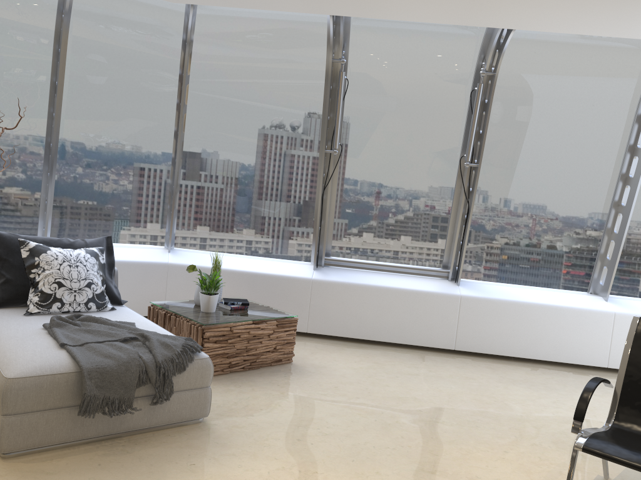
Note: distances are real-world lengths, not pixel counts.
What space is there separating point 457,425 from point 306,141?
328 cm

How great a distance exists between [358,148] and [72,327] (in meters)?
3.42

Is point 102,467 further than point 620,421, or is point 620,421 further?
point 620,421

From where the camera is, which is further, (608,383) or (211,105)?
(211,105)

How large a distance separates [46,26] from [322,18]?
99.3 inches

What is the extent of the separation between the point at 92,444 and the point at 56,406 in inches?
12.3

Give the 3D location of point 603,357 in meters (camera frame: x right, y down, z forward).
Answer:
(2.87, 1.19, 5.63)

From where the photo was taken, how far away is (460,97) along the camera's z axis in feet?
18.2

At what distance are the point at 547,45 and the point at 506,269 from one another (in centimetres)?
234

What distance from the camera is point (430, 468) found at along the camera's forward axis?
3119mm

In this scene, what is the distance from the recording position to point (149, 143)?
19.3 feet

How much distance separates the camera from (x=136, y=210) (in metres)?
6.09

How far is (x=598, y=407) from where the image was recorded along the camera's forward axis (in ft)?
14.8

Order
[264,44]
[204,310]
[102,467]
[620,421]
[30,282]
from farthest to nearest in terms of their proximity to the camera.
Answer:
[264,44] → [204,310] → [30,282] → [620,421] → [102,467]

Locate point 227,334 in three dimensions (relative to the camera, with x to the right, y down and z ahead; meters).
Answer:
(-0.73, 0.74, 4.35)

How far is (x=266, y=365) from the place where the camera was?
184 inches

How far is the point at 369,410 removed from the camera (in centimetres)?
391

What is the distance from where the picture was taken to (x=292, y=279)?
581cm

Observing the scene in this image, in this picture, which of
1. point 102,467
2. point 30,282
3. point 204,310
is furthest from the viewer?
point 204,310

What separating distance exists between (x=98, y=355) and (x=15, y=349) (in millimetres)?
464

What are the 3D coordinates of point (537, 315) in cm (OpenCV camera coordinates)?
(221, 77, 565)

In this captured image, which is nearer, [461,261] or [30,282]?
[30,282]

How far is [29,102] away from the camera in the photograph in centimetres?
525
